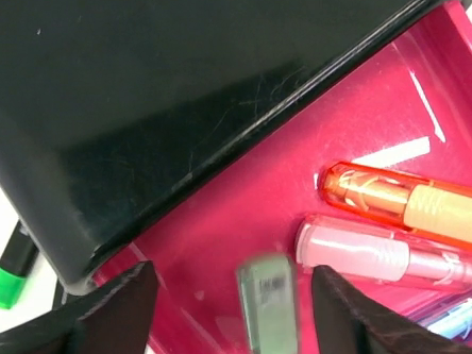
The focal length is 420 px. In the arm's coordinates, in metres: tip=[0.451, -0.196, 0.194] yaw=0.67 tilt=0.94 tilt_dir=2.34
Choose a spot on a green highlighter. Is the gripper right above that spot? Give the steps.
Green highlighter: pixel (266, 277)
Going straight down, the gripper lands at: (247, 267)
Gap right in the image: about 0.008 m
Gap up in the image: about -0.004 m
Image right, in the arm's axes = (cos(yaw), sin(yaw)) = (cos(0.67), sin(0.67)) = (0.784, 0.621)
Image up, in the arm's axes = (-sin(yaw), cos(yaw)) = (-0.621, 0.784)
Move = gap right * image right + gap up * image up = 0.008 * (0.784, 0.621) + (-0.004) * (-0.621, 0.784) = (0.009, 0.002) m
New position = tip + move = (0.451, -0.196) + (0.009, 0.002) = (0.460, -0.194) m
Length of the move = sqrt(0.009^2 + 0.002^2) = 0.009 m
Lined up (within 0.02 m)? 0.009 < 0.02, so yes
